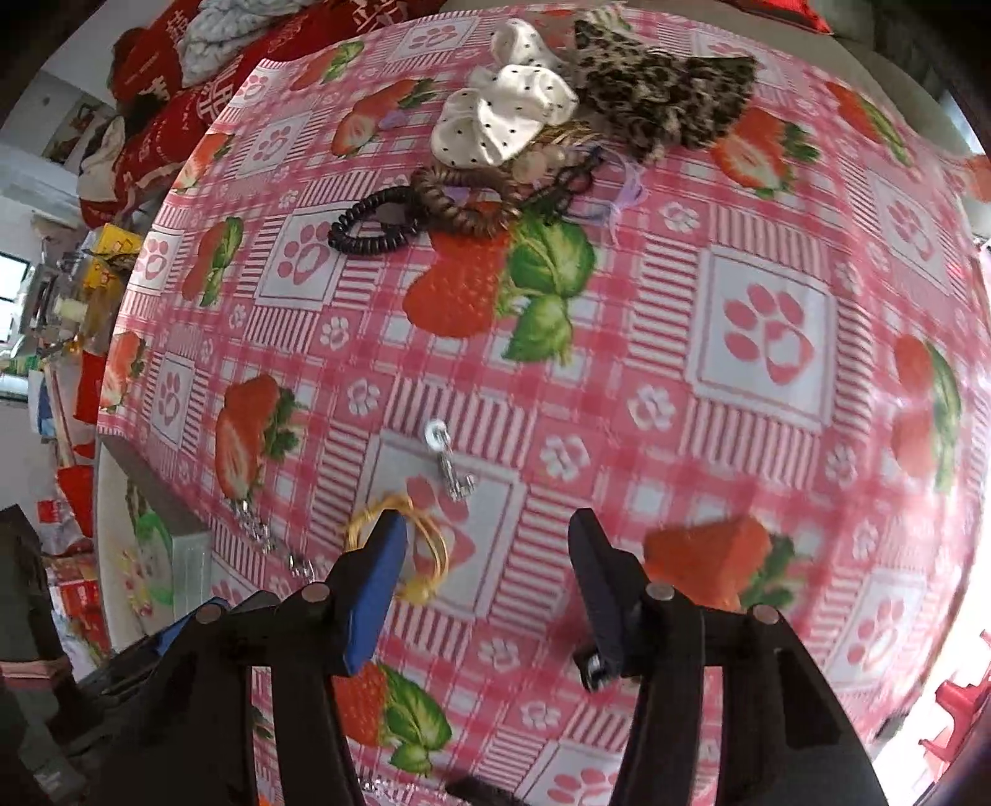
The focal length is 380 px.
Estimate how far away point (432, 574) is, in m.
0.16
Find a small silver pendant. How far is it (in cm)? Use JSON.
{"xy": [449, 465], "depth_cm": 16.4}
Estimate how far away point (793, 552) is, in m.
0.12
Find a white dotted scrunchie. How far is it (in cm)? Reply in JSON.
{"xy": [508, 118], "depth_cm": 14.1}
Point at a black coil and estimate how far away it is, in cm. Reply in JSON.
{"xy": [378, 224], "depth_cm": 18.4}
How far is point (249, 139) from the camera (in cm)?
25.2
